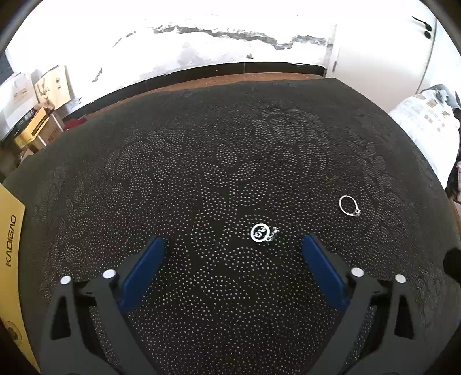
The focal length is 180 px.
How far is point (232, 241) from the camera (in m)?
0.115
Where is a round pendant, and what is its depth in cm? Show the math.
Location: (260, 233)
Edges: (250, 230), (274, 236)
Apparent span = sqrt((274 - 250)**2 + (236 - 230)**2) = 25 px
Real span ~ 1.7 cm
Distance from the camera = focal length * real span / apparent span = 180 * 1.7 / 25 = 12.2 cm
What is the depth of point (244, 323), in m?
0.084
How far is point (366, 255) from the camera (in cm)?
10.1
